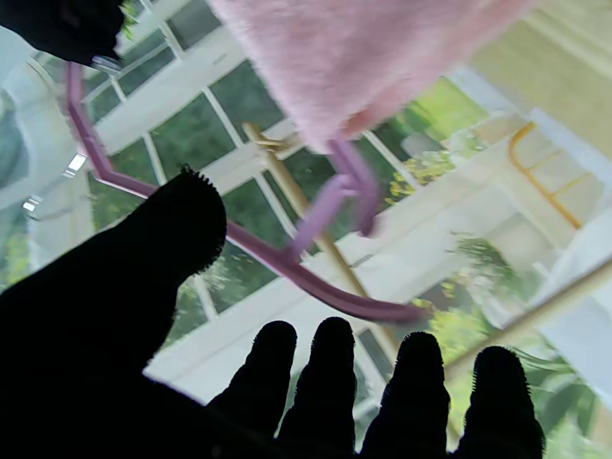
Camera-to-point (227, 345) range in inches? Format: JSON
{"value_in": 21.2}

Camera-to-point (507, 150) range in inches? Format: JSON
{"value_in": 23.2}

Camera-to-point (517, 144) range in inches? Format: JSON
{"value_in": 23.1}

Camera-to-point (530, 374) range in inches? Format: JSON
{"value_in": 18.8}

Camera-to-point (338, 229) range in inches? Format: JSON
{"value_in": 23.5}

